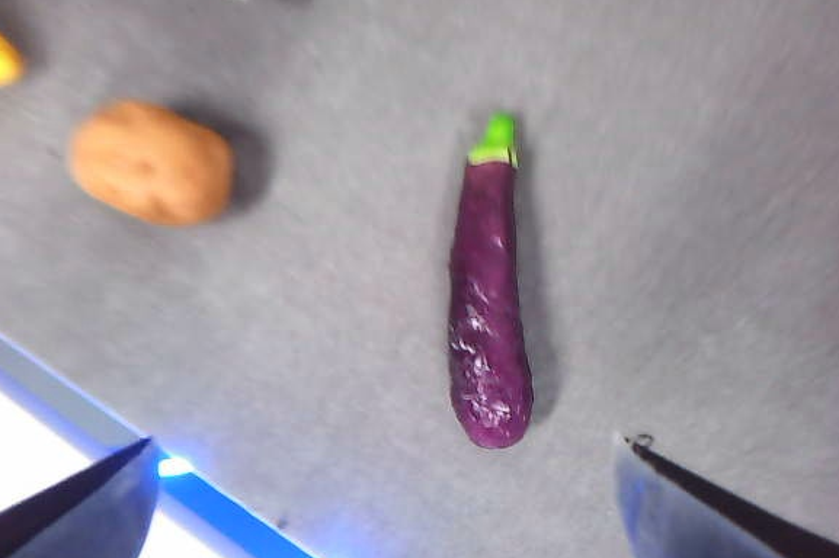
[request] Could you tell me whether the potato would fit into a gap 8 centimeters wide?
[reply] yes
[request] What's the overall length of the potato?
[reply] 8.5 centimeters
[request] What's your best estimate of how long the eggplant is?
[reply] 15.5 centimeters
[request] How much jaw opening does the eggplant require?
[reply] 3.2 centimeters
